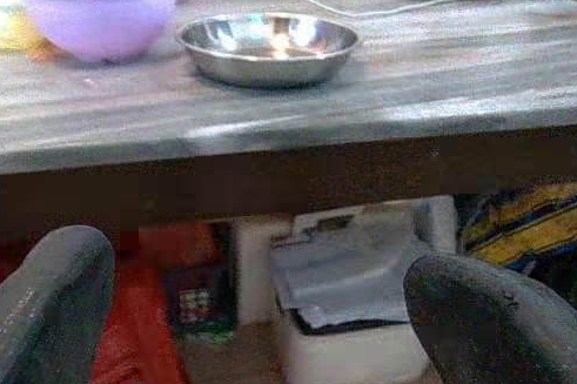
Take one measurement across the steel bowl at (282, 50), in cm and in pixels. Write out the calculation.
Physical span ≈ 12.5 cm
Edge pixels: (185, 47), (350, 53)
Span in pixels = √((350 - 185)² + (53 - 47)²) = 165 px
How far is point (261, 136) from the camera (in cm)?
30.9
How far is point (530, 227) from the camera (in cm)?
92.8
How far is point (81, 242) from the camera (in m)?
0.089
